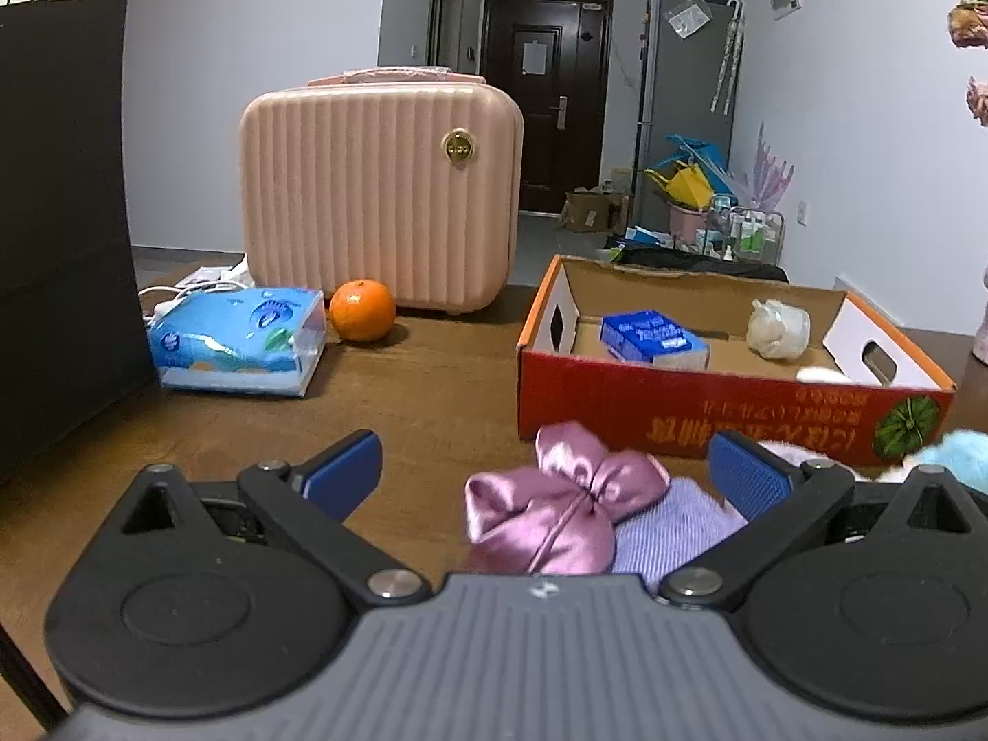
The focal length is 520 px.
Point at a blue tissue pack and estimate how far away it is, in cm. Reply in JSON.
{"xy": [646, 336], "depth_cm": 38.0}
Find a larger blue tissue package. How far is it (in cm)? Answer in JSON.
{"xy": [253, 339], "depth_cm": 34.9}
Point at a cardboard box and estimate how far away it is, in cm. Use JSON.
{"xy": [868, 423], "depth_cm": 30.9}
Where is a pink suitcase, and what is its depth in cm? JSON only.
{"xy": [387, 175], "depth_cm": 47.8}
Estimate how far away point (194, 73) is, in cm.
244.2
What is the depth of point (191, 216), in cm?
279.5
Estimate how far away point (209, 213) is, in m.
2.784
